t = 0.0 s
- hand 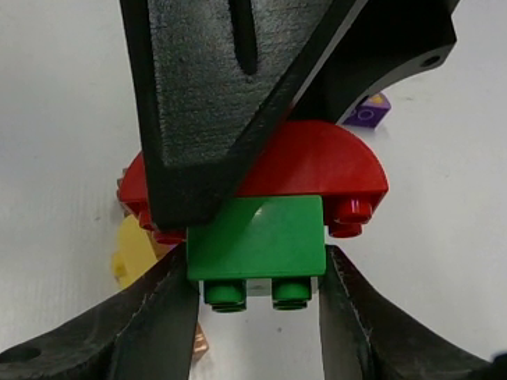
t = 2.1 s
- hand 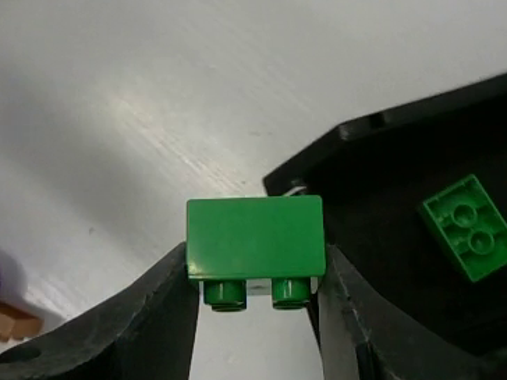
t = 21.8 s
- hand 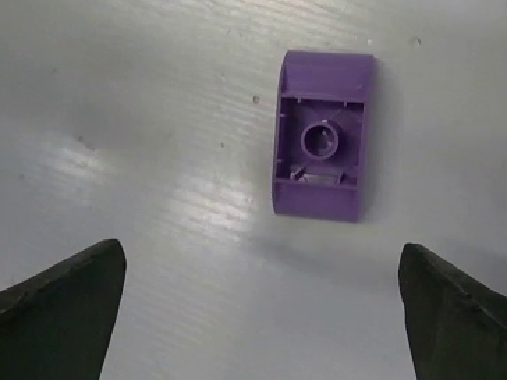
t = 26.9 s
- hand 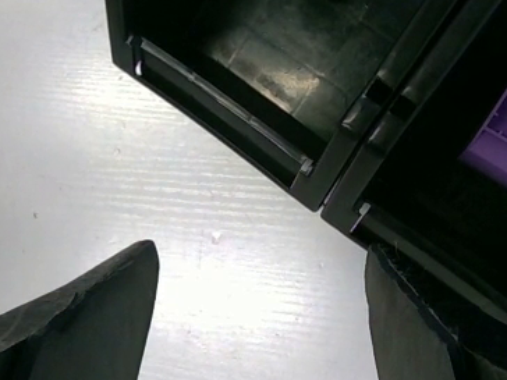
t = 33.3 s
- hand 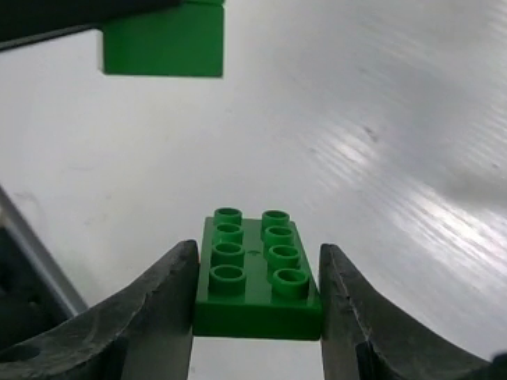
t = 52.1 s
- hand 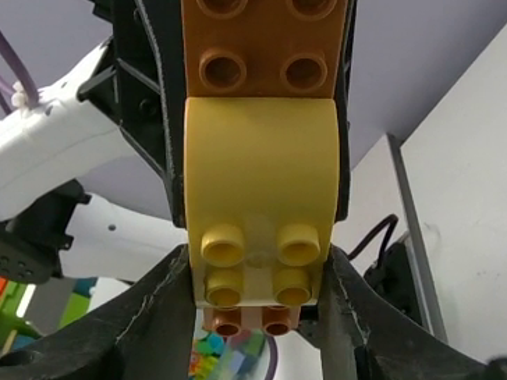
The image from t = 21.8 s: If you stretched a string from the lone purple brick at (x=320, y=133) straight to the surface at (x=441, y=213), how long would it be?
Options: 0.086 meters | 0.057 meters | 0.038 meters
0.057 meters

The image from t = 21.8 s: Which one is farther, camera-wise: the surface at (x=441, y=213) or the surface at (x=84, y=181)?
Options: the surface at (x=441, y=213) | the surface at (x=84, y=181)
the surface at (x=84, y=181)

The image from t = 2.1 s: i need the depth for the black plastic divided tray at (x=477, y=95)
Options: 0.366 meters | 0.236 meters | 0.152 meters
0.236 meters

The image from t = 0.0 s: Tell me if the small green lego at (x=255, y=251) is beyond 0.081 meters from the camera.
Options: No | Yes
Yes

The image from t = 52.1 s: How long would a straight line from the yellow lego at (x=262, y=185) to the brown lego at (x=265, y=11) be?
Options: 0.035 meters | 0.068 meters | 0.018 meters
0.035 meters

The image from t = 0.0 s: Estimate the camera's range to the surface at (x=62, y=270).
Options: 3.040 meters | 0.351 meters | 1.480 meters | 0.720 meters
0.351 meters

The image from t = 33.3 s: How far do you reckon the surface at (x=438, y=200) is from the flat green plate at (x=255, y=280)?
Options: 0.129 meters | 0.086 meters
0.129 meters

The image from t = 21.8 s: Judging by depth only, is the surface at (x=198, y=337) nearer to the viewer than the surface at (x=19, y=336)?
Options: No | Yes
No

